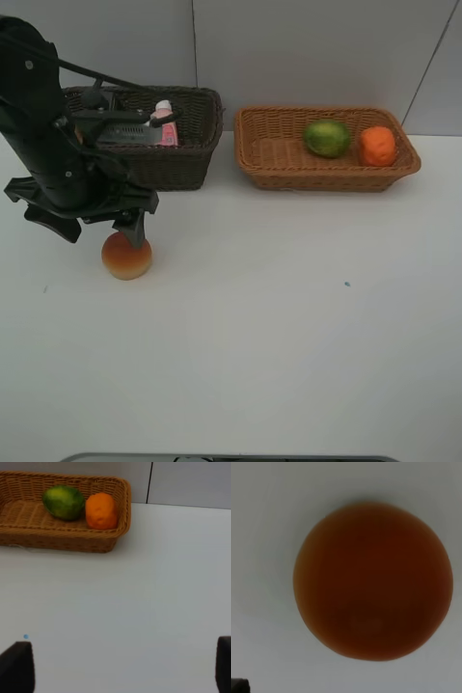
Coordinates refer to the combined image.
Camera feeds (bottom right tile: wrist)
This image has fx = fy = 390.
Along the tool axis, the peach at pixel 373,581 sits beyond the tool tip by 2.9cm.
